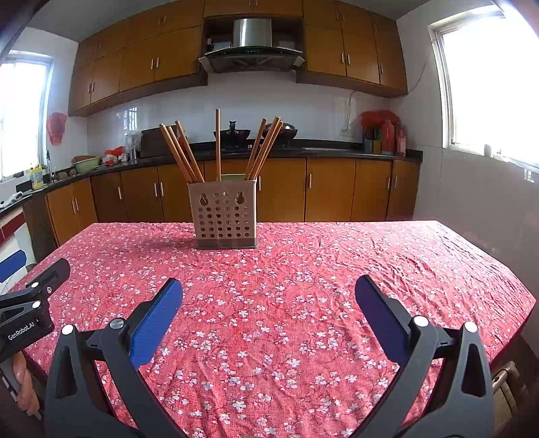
Q: need width of the beige perforated utensil holder
Give it in cm.
A: about 12.6 cm
Q: Between the brown chopstick at <195, 169> and the red floral cloth, which is further from where the shot was taken?
A: the brown chopstick
